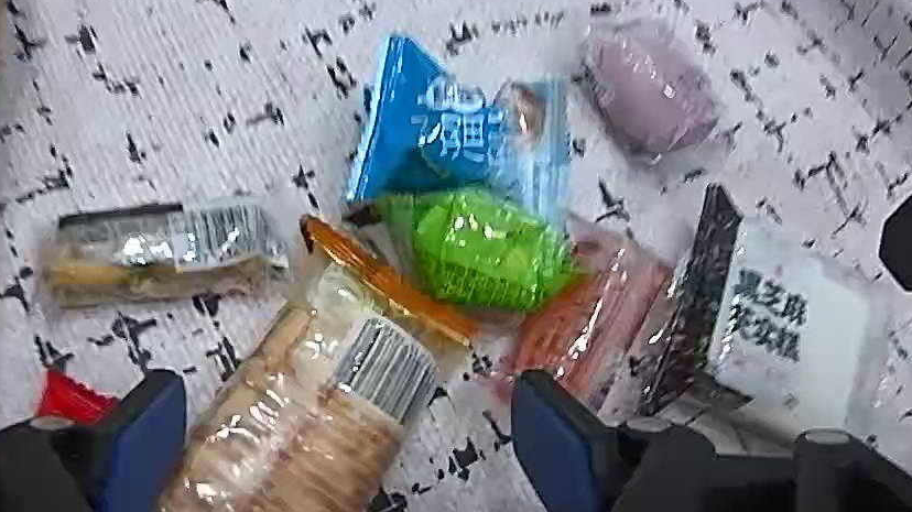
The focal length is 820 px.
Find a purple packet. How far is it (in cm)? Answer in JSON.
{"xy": [652, 99], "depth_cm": 22.6}
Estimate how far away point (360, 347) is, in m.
0.17
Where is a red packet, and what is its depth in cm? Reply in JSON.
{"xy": [65, 396], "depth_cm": 16.7}
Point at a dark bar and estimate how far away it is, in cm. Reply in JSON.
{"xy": [160, 248], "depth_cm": 18.1}
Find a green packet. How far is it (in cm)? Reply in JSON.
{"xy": [476, 248], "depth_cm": 19.1}
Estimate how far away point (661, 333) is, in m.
0.21
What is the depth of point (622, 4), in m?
0.28
